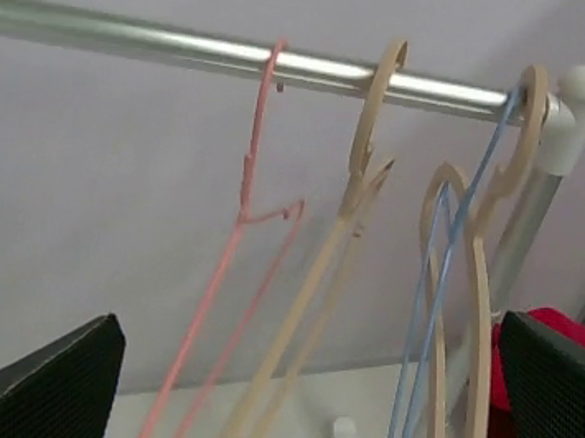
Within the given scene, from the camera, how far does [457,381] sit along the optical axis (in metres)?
0.495

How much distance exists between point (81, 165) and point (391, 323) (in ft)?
1.648

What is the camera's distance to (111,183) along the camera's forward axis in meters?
0.651

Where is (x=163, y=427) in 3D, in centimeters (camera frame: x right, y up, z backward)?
(-15.7, -25.5, -78.0)

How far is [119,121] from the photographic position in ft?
2.019

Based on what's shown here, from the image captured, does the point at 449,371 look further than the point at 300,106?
No

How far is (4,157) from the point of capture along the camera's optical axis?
23.60 inches

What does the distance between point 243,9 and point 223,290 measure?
34.1cm

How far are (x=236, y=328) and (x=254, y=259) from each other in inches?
4.38

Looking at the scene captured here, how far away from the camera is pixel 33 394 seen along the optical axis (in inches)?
4.05

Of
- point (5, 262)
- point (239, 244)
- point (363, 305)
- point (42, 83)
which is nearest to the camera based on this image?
point (42, 83)

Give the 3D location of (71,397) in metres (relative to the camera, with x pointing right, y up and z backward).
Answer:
(-0.041, -0.033, -0.118)

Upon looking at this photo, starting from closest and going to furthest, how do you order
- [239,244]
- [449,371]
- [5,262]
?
[449,371] < [5,262] < [239,244]

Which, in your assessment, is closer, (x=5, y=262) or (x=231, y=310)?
(x=5, y=262)

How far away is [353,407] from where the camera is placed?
861mm

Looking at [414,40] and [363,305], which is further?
[363,305]

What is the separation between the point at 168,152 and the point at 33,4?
33.8 centimetres

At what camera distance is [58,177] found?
62.9 cm

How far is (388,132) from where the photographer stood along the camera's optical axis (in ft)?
2.384

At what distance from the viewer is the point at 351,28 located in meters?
0.638

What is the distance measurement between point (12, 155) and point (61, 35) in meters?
0.318

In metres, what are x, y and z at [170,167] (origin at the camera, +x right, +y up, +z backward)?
(-0.123, 0.052, -0.662)

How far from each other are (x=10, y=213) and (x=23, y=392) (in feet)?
1.918
